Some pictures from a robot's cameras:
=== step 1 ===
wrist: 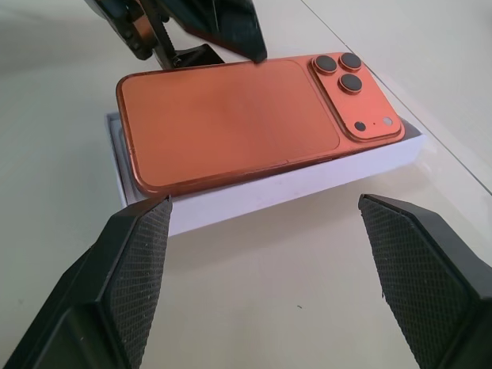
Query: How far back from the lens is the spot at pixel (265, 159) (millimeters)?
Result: 146 millimetres
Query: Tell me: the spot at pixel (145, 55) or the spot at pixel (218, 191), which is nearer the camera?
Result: the spot at pixel (218, 191)
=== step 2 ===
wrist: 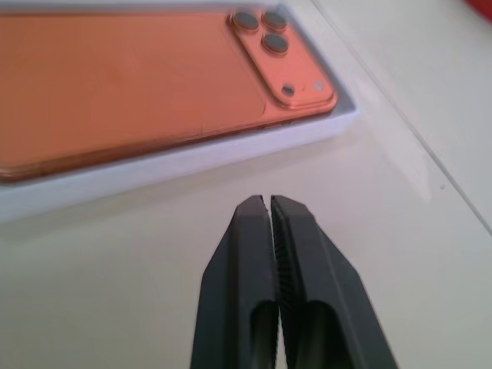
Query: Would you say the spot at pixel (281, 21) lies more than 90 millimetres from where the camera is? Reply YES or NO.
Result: YES
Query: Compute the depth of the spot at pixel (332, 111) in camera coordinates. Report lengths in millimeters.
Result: 182 millimetres
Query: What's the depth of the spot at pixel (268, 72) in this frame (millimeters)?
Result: 170 millimetres
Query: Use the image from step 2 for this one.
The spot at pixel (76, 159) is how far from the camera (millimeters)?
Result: 115 millimetres
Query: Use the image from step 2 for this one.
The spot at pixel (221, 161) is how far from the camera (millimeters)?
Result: 148 millimetres
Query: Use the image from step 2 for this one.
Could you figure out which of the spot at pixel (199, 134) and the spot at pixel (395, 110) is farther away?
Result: the spot at pixel (395, 110)
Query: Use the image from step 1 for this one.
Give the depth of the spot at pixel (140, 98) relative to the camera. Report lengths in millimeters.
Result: 151 millimetres
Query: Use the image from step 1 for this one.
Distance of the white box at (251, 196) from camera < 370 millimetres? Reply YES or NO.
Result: YES
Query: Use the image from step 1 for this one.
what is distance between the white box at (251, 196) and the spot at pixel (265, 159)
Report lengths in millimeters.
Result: 19 millimetres
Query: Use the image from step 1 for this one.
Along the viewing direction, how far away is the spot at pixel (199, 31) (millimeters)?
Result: 133 millimetres
